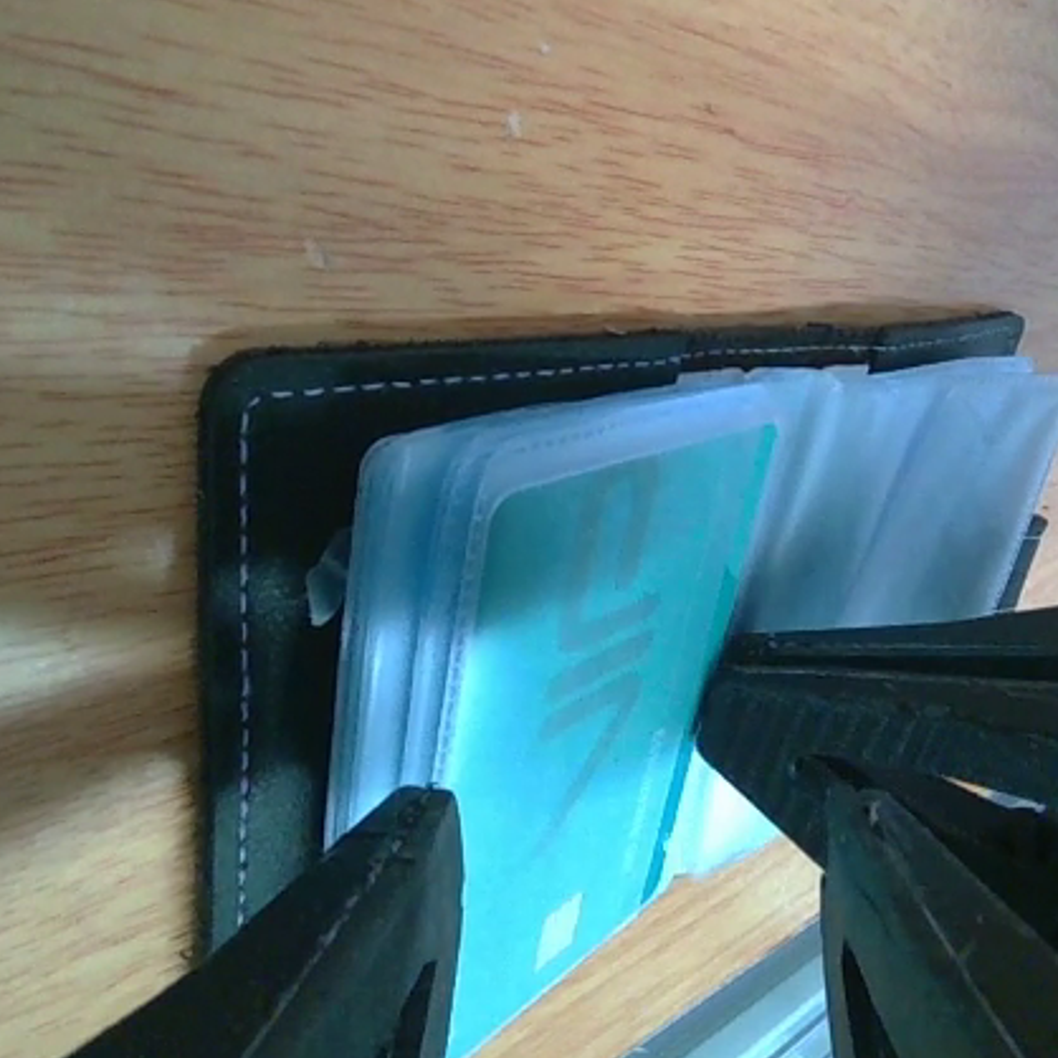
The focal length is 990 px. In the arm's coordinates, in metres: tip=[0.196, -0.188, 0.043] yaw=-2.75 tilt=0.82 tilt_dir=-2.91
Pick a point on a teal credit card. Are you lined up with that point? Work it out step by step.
Teal credit card: at (580, 677)
Spot straight below the gripper: (494, 723)
Error right in the picture ≈ 0.014 m
Error up in the picture ≈ -0.003 m
Picture right, in the arm's axes = (cos(yaw), sin(yaw)) = (cos(-2.75), sin(-2.75)) = (-0.924, -0.382)
Picture up, in the arm's axes = (-sin(yaw), cos(yaw)) = (0.382, -0.924)
Move = error right × picture right + error up × picture up = 0.014 × (-0.924, -0.382) + (-0.003) × (0.382, -0.924) = (-0.014, -0.003) m
Goal = tip + move = (0.196, -0.188) + (-0.014, -0.003) = (0.182, -0.191) m
Length of the move = √((-0.014)² + (-0.003)²) = 0.014 m
Lined up (within 0.02 m)? 0.014 < 0.02, so yes
